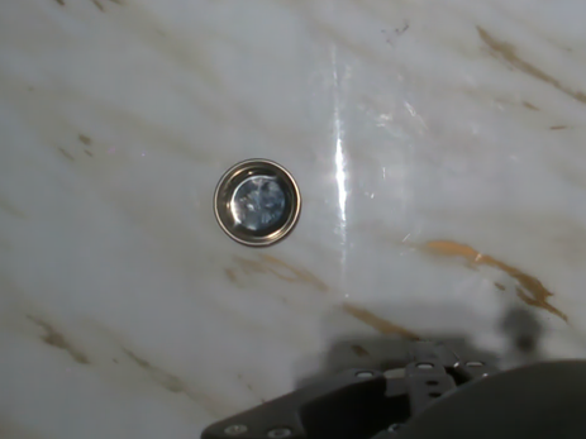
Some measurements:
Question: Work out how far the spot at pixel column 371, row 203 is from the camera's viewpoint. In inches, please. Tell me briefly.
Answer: Maybe 16.0 inches.

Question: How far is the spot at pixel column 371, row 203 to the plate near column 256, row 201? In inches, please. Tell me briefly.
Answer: Around 3.3 inches.

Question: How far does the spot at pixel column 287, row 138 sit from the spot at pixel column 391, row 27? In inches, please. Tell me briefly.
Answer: Just about 4.3 inches.

